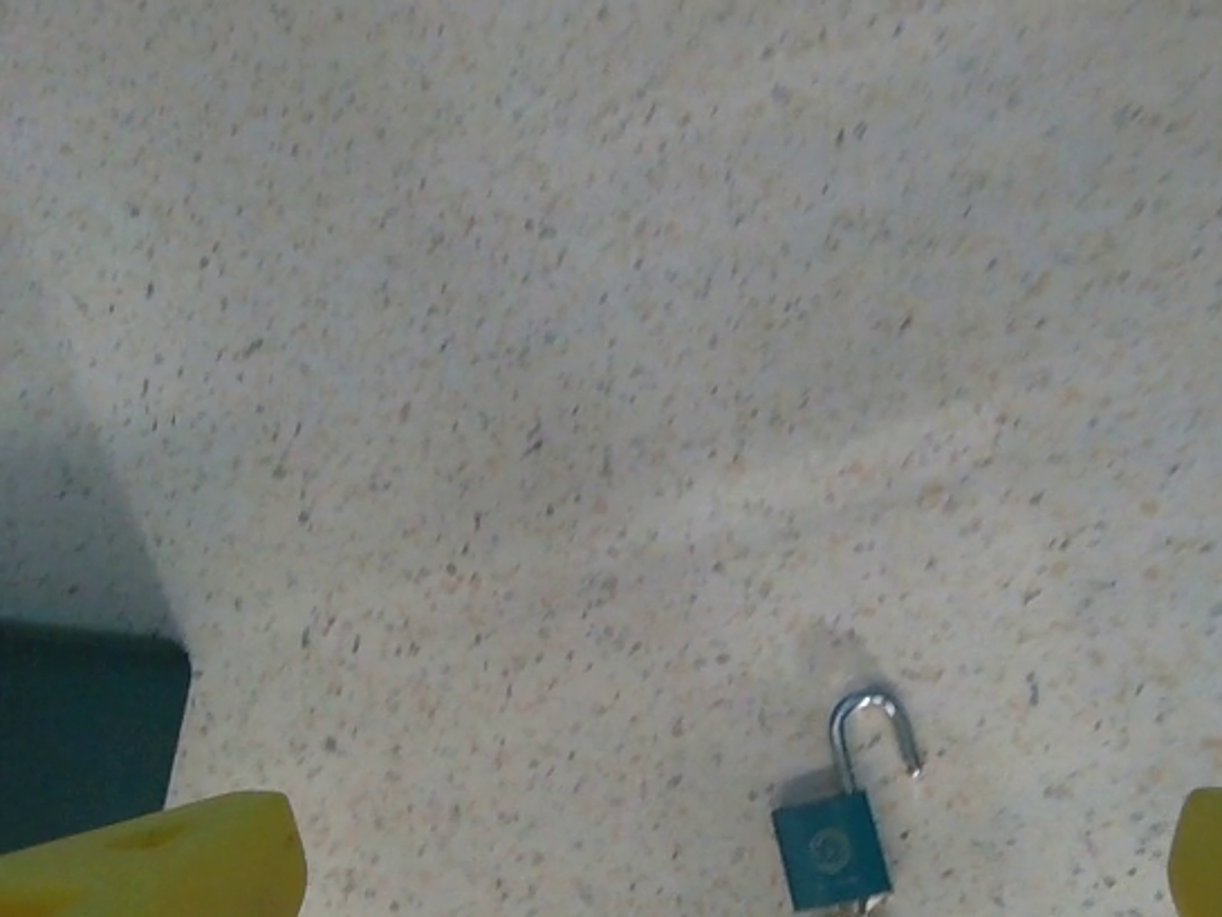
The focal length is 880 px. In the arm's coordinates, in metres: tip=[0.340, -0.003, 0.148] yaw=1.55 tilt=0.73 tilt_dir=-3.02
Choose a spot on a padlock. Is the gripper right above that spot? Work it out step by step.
Padlock: at (835, 864)
Going straight down, the gripper lands at: (803, 779)
Gap right in the picture: about 0.007 m
Gap up in the picture: about -0.020 m
Picture right, in the arm's axes = (cos(yaw), sin(yaw)) = (cos(1.55), sin(1.55)) = (0.021, 1.000)
Picture up, in the arm's axes = (-sin(yaw), cos(yaw)) = (-1.000, 0.021)
Move = gap right * picture right + gap up * picture up = 0.007 * (0.021, 1.000) + (-0.020) * (-1.000, 0.021) = (0.020, 0.007) m
Target = tip + move = (0.340, -0.003) + (0.020, 0.007) = (0.360, 0.004) m
Distance to move = sqrt(0.020^2 + 0.007^2) = 0.021 m
Lined up (within 0.02 m)? 0.021 >= 0.02, so no
